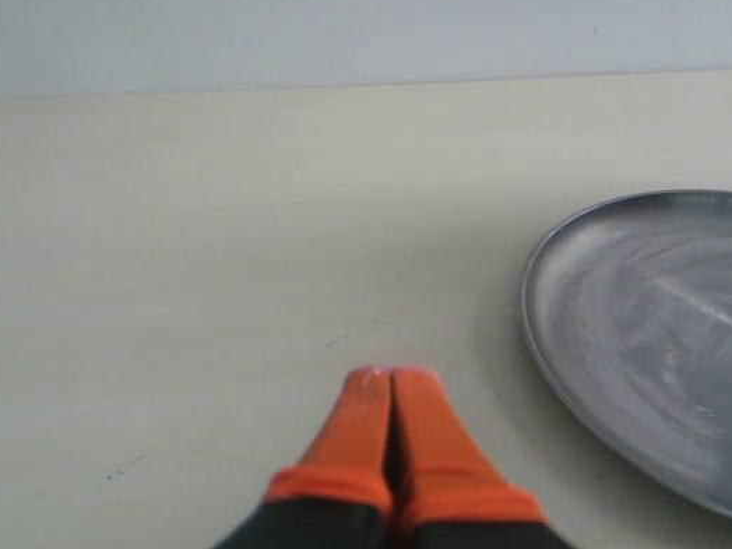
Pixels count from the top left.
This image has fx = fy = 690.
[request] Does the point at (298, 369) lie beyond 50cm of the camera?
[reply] No.
